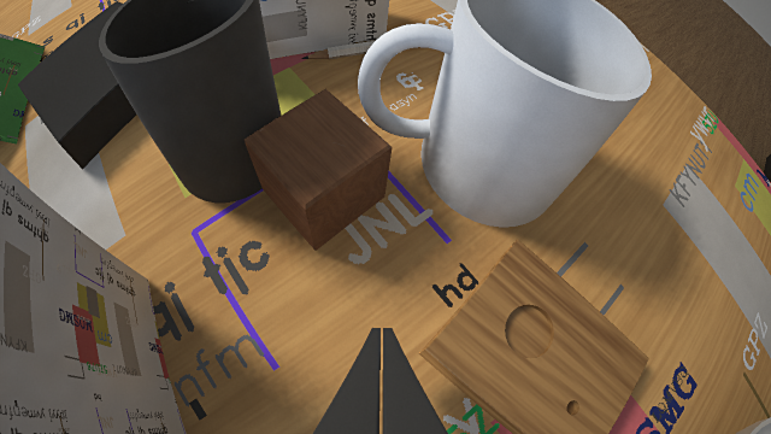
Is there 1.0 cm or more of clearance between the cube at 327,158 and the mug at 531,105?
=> nope
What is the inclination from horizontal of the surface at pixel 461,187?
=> 90°
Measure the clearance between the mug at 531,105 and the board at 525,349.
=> 1.4 cm
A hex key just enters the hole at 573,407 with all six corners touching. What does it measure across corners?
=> 0.7 cm
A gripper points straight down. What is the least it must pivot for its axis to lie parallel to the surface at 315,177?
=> 90°
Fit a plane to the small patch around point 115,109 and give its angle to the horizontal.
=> 90°
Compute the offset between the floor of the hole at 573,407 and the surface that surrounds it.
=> 0.5 cm
